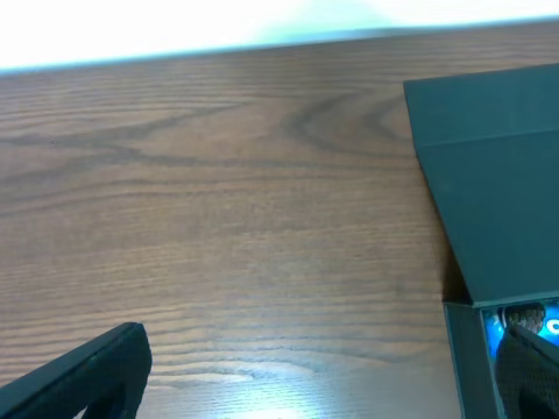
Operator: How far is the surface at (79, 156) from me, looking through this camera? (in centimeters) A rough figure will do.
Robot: 43 cm.
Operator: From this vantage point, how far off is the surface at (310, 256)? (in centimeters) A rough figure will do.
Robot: 39 cm.
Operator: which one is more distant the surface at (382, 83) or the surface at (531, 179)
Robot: The surface at (382, 83).
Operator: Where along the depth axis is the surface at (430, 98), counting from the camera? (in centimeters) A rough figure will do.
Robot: 40 cm.
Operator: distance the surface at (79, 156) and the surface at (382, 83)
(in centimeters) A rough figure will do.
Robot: 34 cm.
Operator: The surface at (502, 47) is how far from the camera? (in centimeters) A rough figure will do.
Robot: 41 cm.
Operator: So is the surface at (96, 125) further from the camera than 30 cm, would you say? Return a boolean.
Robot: True
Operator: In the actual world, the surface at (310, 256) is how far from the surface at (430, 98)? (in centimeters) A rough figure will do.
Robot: 22 cm.
